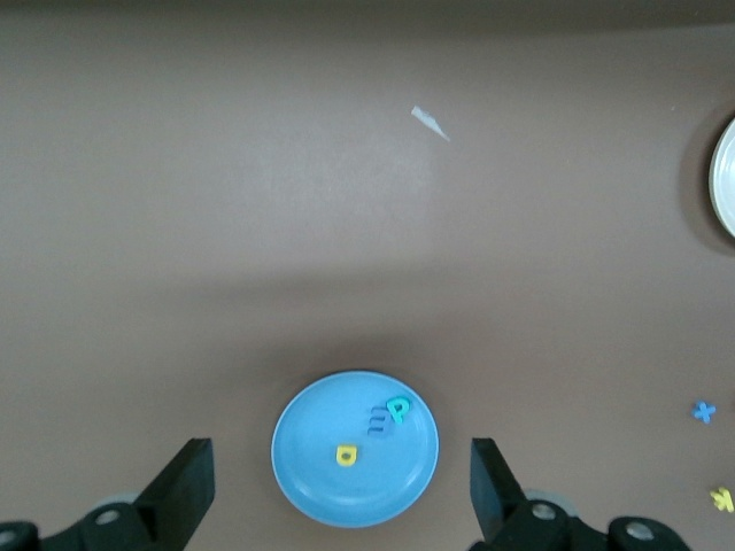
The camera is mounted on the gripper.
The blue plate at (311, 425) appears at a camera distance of 53.6 centimetres.
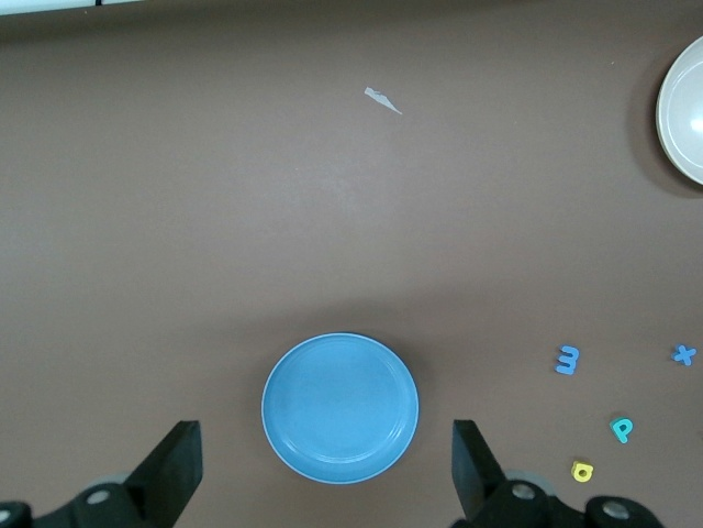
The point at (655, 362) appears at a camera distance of 56.5 centimetres.
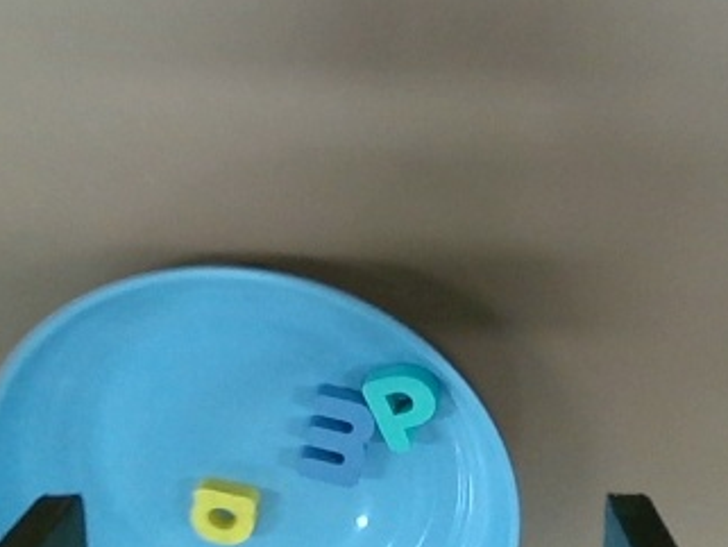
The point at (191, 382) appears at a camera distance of 33.0 centimetres.
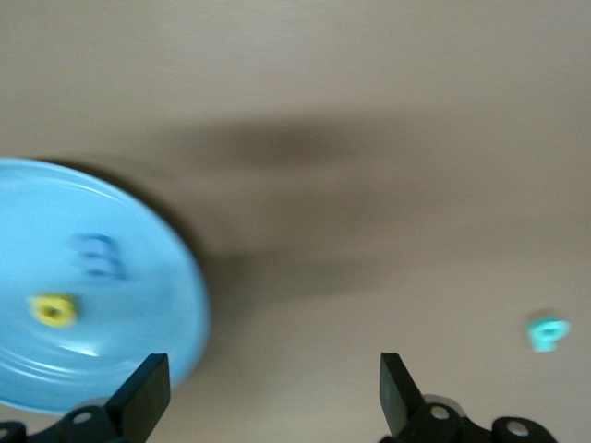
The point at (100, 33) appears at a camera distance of 19.7 centimetres.
